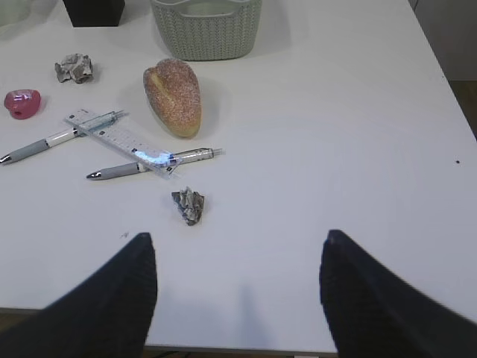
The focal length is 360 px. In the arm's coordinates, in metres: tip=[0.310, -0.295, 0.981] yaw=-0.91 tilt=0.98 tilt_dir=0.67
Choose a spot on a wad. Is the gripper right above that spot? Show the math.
Wad: pixel (188, 205)
Going straight down, the gripper lands at: (234, 332)
Offset right in the image ≈ -0.043 m
Offset up in the image ≈ 0.114 m
Image right, in the arm's axes = (cos(yaw), sin(yaw)) = (cos(-0.91), sin(-0.91)) = (0.614, -0.790)
Image up, in the arm's axes = (-sin(yaw), cos(yaw)) = (0.790, 0.614)
Move = offset right × image right + offset up × image up = -0.043 × (0.614, -0.790) + 0.114 × (0.790, 0.614) = (0.064, 0.104) m
Goal = tip + move = (0.310, -0.295) + (0.064, 0.104) = (0.374, -0.191) m
Distance to move = √(0.064² + 0.104²) = 0.122 m
Lined up (within 0.02 m)? 0.122 ≥ 0.02, so no
